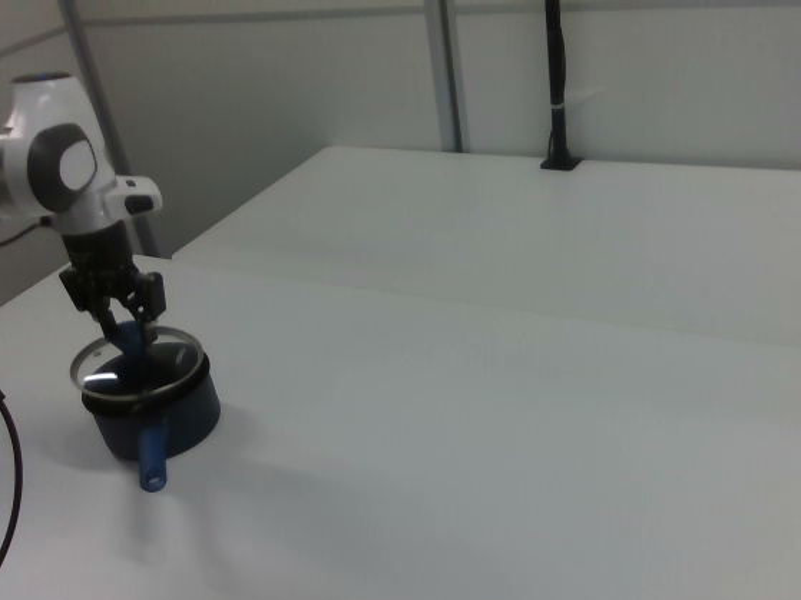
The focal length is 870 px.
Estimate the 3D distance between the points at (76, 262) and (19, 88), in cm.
21.9
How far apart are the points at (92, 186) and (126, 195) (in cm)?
4.2
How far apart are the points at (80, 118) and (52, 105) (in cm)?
4.0
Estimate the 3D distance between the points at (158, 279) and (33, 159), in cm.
24.2
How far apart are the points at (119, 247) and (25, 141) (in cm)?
19.9
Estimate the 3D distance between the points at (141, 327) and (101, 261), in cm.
11.0
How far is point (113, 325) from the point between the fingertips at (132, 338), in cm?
3.3
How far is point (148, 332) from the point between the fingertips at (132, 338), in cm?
4.1
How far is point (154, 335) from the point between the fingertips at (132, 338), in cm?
4.2
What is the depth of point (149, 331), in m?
1.139
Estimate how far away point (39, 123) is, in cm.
91.7
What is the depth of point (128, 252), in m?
1.086
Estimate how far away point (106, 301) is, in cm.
115.4
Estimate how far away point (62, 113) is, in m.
0.947
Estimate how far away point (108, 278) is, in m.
1.100
